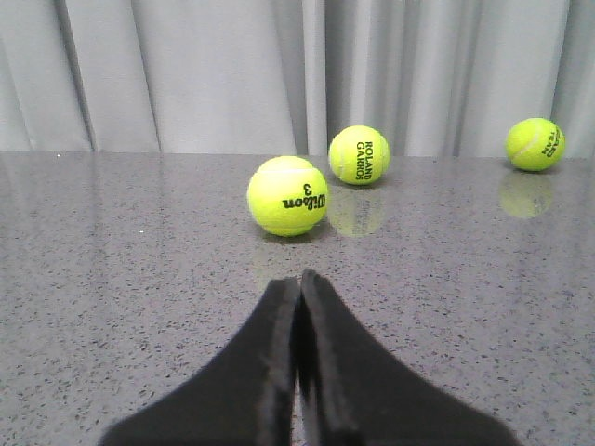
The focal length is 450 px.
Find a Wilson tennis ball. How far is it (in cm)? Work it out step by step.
Location: (288, 190)
Endpoints: (246, 196), (327, 196)
Size in pixels = 327 - 246 = 81 px
True size ≈ 6.6 cm
Distance = focal length · true size / size in pixels = 450 · 6.6 / 81 = 36.7 cm
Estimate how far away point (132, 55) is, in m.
0.606
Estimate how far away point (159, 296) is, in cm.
30.4
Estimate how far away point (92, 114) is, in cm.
63.8
